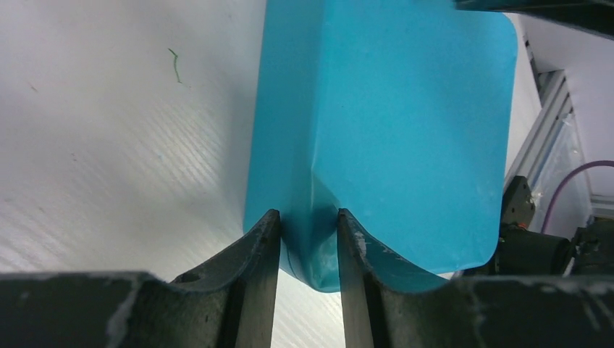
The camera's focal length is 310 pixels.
1. From where this photo was taken, how far away is point (59, 48)? Give it in cm. Round it.
13 cm
2. Which has the larger distance to the camera, point (543, 202) or point (226, 153)?
Point (543, 202)
3. How far away from the viewer does point (198, 208) sit? Give it in cm. Round it.
17 cm
4. Tell me the distance between the camera and point (389, 271). Give it in cm. Round it.
8 cm
5. Depth reading at point (381, 179)? Give it in cm. Round it.
16 cm
6. Quick one: depth of point (232, 75)? Give it in cm. Round it.
17 cm
7. Point (232, 75) and point (59, 48): distance? Give it in cm. Round it.
8 cm
